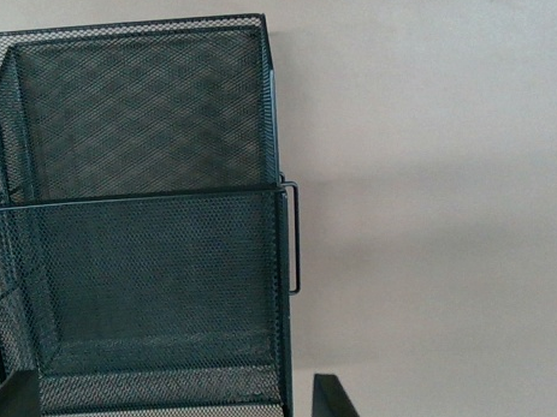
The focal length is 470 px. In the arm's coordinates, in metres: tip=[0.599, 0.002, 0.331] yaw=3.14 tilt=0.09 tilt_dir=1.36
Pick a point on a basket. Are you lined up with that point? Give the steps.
Basket: at (120, 228)
Spot straight below the gripper: (203, 210)
Error right in the picture ≈ -0.088 m
Error up in the picture ≈ -0.019 m
Picture right, in the arm's axes = (cos(yaw), sin(yaw)) = (cos(3.14), sin(3.14)) = (-1.000, 0.002)
Picture up, in the arm's axes = (-sin(yaw), cos(yaw)) = (-0.002, -1.000)
Move = error right · picture right + error up · picture up = -0.088 · (-1.000, 0.002) + (-0.019) · (-0.002, -1.000) = (0.088, 0.019) m
New position = tip + move = (0.599, 0.002) + (0.088, 0.019) = (0.687, 0.021) m
Distance to move = √(0.088² + 0.019²) = 0.090 m
Lined up (within 0.02 m)? 0.090 ≥ 0.02, so no
